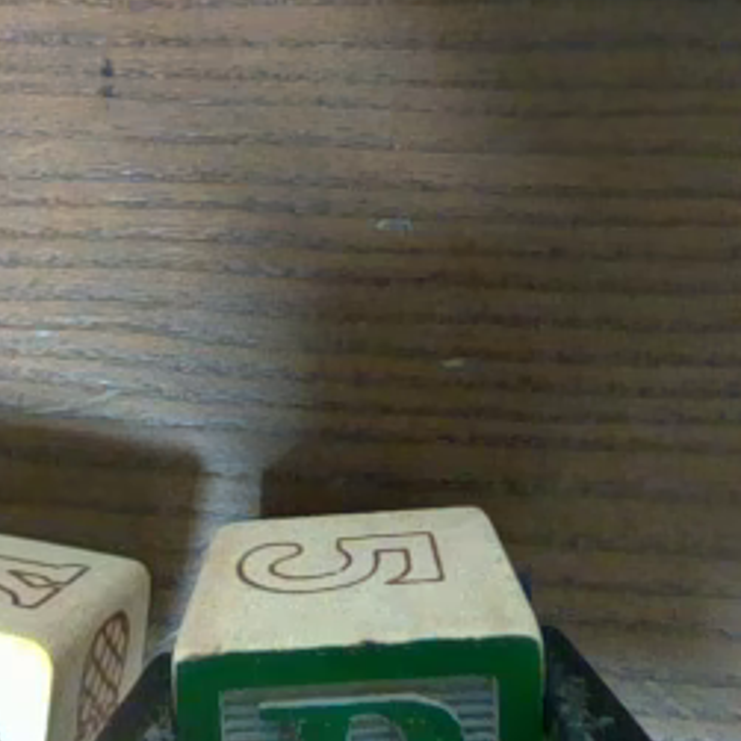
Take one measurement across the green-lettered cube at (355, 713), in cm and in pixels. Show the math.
Actual size ≈ 2.9 cm
Edge pixels: (179, 717), (539, 710)
Size in pixels = √((539 − 179)² + (717 − 710)²) = 360 px
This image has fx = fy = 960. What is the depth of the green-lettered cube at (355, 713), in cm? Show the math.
Distance = focal length × actual size / size in pixels = 960 × 2.9 / 360 = 7.7 cm
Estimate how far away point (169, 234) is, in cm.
11.5
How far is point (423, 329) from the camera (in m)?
0.112
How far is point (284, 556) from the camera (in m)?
0.094
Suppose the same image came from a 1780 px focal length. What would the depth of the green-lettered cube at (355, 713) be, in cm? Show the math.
Distance = focal length × actual size / size in pixels = 1780 × 2.9 / 360 = 14.3 cm
